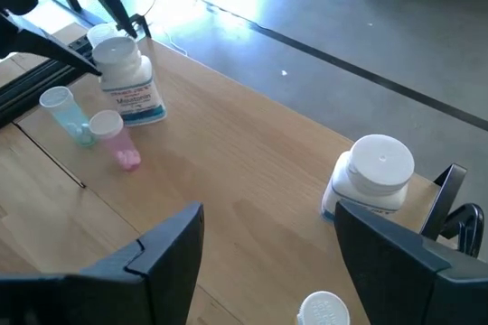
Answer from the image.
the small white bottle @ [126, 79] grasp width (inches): 2.0
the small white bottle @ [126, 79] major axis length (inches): 3.5
